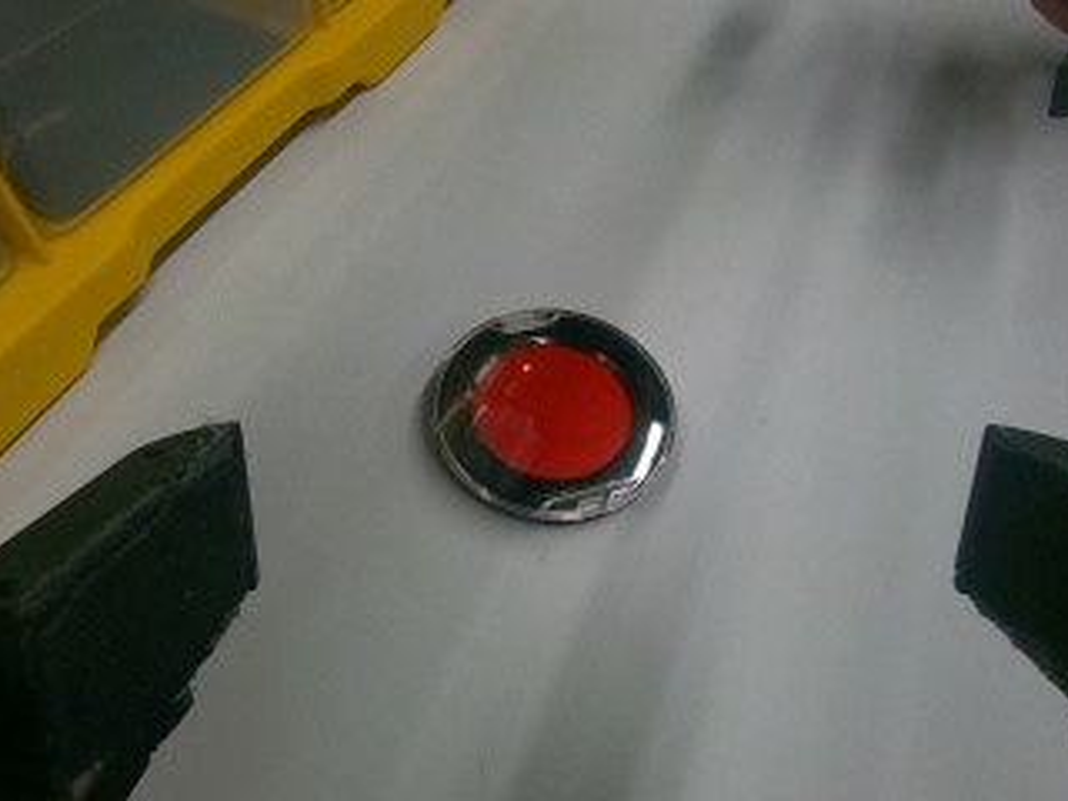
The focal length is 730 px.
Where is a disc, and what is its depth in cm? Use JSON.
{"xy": [555, 415], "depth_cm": 18.7}
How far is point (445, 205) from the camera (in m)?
0.239
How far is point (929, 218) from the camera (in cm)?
25.7
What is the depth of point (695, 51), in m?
0.304
